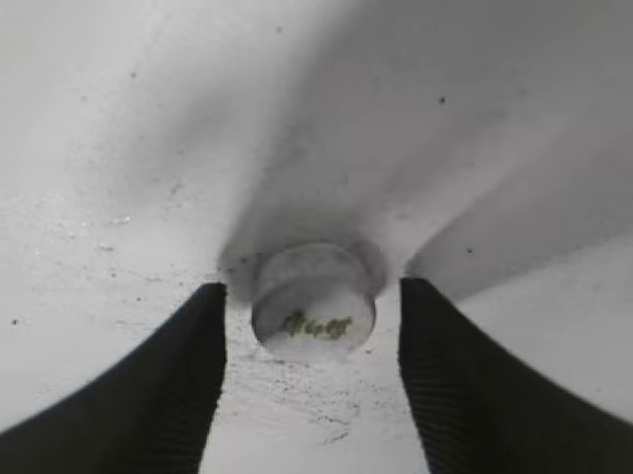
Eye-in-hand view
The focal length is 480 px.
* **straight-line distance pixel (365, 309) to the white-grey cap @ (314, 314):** 0.012 m
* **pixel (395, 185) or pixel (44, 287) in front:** Pixel (395, 185)
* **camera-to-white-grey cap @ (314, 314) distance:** 0.103 m
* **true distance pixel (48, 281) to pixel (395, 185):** 0.094 m
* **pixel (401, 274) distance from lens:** 0.117 m
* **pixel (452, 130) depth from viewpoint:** 0.093 m
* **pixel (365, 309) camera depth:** 0.106 m
